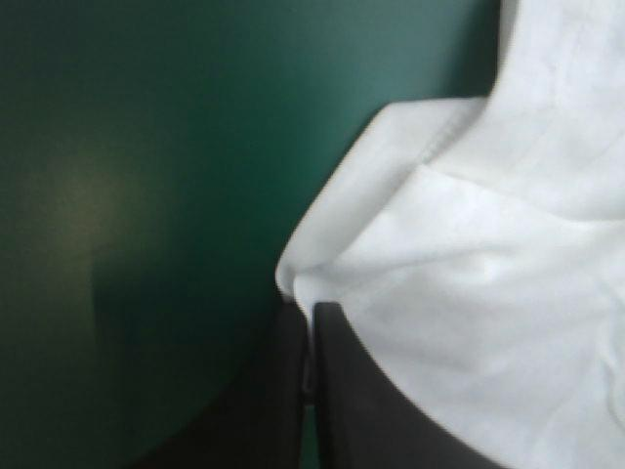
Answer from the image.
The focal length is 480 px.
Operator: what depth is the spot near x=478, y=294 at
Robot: 11.8 cm
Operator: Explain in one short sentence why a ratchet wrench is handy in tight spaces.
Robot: It can turn a fastener with short back-and-forth swings without being lifted off and repositioned.
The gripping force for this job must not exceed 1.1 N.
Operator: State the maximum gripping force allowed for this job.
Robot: 1.1 N
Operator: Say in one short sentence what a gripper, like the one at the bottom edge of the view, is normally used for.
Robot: It is normally used to grasp, hold and move objects.
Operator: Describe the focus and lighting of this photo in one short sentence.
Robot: The photo is rather blurry, with a dark background and a brightly lit white area.
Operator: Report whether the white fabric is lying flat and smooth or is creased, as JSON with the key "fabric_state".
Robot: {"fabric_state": "creased"}
